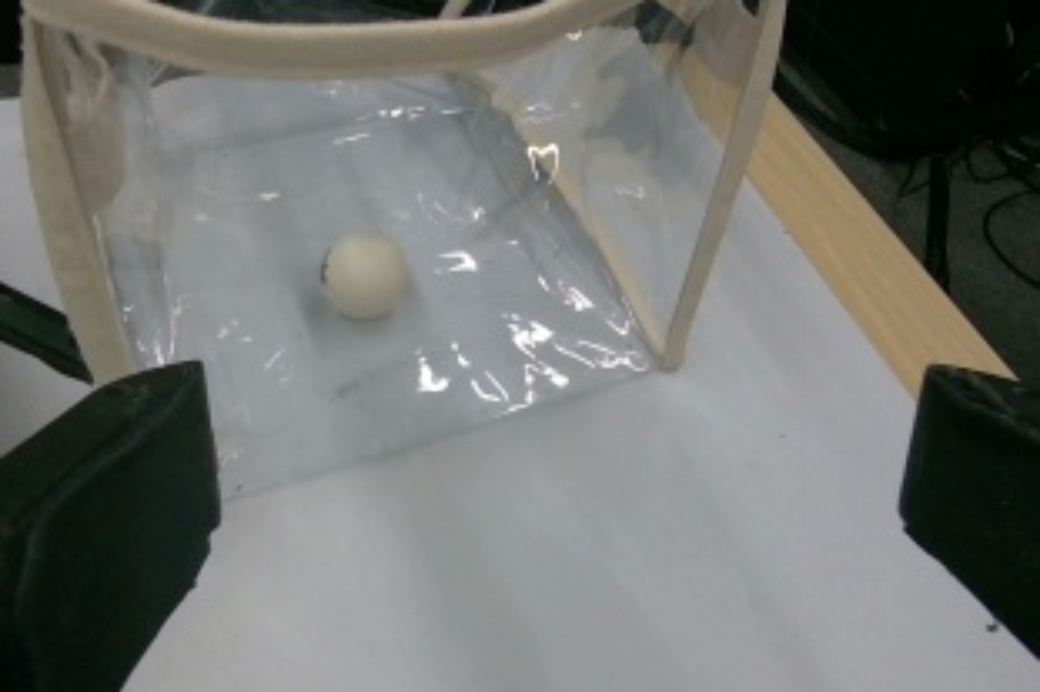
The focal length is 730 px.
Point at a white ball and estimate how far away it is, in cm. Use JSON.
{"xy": [362, 269], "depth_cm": 35.1}
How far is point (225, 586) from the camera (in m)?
0.278
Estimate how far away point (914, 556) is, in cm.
32.8
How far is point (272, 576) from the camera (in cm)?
28.2
